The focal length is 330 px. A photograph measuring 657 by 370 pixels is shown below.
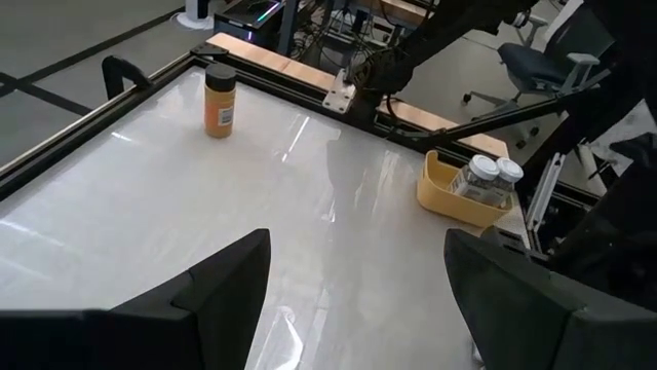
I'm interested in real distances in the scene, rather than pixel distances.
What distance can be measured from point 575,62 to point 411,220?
8.977 ft

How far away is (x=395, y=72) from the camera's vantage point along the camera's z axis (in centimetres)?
57.5

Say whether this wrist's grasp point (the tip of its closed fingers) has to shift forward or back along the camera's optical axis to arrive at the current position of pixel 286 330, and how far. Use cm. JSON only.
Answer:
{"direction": "forward", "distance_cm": 26.6}

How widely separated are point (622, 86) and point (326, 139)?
49.1cm

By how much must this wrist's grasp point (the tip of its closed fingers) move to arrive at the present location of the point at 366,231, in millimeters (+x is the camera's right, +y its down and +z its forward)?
(45, 47, 399)

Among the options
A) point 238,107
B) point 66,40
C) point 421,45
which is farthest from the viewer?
point 66,40

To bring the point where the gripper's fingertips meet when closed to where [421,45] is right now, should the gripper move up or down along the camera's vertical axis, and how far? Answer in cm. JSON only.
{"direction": "up", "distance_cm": 23.6}

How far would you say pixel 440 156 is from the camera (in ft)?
2.25

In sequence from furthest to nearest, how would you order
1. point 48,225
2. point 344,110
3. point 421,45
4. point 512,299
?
point 344,110 > point 421,45 > point 48,225 > point 512,299

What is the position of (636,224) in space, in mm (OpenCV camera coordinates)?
(243, 29, 262)

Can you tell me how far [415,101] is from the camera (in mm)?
2637

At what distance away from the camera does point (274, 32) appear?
6.231ft

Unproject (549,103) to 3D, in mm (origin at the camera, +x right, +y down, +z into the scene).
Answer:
(389, -150, 585)

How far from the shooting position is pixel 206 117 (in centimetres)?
54.4

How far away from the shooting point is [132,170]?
47.2 cm

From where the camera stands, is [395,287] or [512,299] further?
[395,287]

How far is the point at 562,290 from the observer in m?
0.07

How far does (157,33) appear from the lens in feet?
8.15

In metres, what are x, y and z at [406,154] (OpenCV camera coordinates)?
(0.152, -0.068, 0.674)

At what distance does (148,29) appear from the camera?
249.9 centimetres

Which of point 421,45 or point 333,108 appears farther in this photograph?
point 333,108

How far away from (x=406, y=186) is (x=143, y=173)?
0.43m

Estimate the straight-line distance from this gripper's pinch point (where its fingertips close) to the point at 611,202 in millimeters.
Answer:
283

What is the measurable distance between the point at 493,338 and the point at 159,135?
563 millimetres

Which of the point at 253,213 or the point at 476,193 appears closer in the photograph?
the point at 253,213

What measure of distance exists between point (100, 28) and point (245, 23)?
1.42 meters

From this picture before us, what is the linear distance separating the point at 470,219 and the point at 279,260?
0.34m
